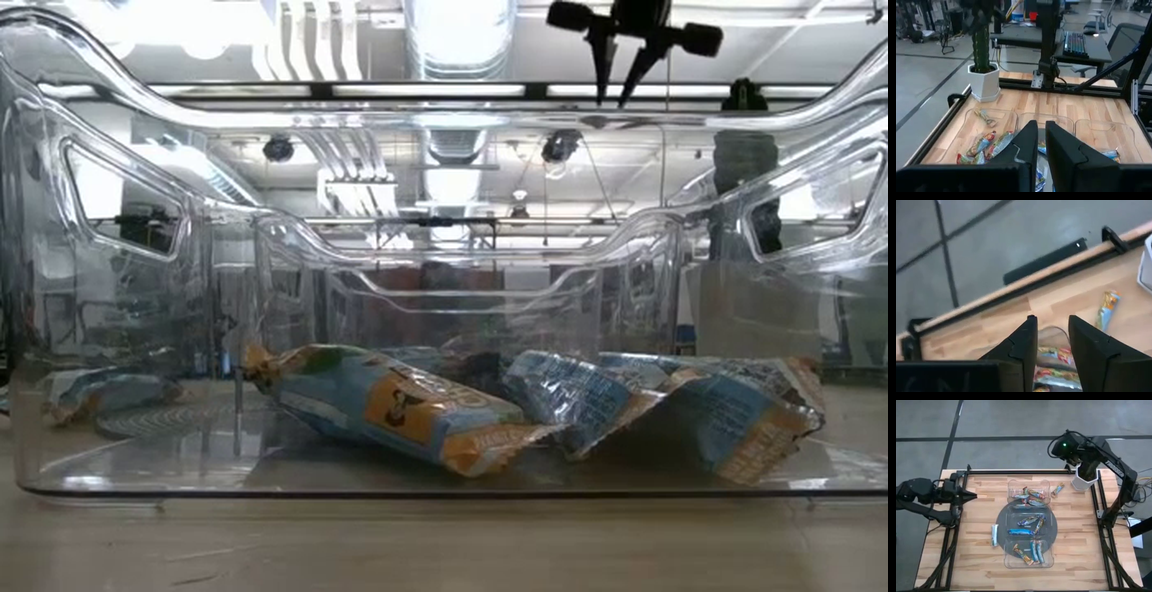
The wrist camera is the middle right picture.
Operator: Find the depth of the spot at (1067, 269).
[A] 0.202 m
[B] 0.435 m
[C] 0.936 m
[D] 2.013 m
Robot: [B]
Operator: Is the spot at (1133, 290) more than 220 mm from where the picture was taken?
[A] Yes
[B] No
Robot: [A]
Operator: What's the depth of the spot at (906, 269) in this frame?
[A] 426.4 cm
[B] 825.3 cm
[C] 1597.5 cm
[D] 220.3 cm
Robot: [D]
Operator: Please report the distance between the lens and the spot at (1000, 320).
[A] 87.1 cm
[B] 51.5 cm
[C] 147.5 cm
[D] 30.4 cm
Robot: [B]
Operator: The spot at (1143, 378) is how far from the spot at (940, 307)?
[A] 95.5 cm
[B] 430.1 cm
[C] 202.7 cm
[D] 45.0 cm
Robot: [C]
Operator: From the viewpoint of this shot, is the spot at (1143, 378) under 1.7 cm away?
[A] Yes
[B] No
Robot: [B]
